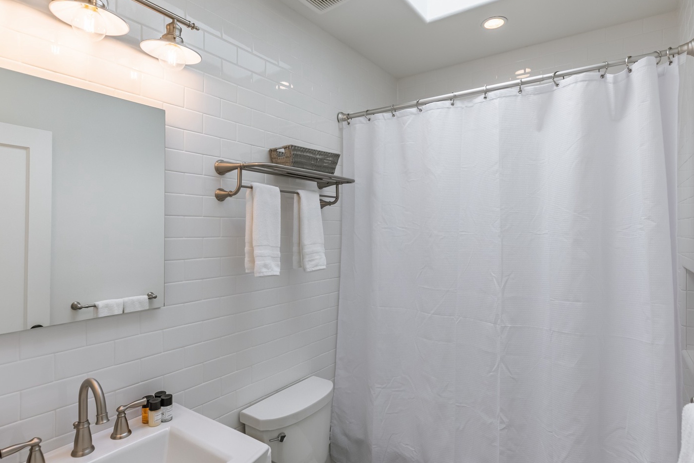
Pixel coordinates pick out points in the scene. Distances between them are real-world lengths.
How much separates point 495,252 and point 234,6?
1.54m

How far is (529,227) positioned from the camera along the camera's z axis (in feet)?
5.83

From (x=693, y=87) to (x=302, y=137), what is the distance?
1.53 metres

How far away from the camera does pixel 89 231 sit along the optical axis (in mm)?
1188

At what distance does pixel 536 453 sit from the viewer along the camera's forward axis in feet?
5.67

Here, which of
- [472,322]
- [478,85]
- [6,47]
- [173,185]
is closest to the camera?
[6,47]

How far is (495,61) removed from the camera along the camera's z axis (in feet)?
7.96

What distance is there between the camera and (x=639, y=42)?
205 cm

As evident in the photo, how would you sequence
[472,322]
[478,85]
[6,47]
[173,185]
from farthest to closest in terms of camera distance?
[478,85]
[472,322]
[173,185]
[6,47]

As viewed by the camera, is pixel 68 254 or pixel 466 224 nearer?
pixel 68 254

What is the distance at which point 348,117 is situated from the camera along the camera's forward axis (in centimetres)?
226

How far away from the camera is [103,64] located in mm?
1237

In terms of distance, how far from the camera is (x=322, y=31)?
6.96 ft

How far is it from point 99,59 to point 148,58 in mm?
169

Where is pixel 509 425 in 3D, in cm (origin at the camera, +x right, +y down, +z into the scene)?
(74, 88, 178)

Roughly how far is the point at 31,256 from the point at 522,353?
186 centimetres

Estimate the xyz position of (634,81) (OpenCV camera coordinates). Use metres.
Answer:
(1.10, -0.57, 1.57)

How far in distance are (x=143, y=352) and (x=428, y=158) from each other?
1527 millimetres

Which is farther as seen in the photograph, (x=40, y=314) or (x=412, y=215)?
(x=412, y=215)

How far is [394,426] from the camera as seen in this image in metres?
2.07

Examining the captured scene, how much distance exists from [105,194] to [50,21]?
495mm

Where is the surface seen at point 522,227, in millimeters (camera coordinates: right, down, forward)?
(783, -15, 1793)

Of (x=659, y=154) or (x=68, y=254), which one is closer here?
(x=68, y=254)
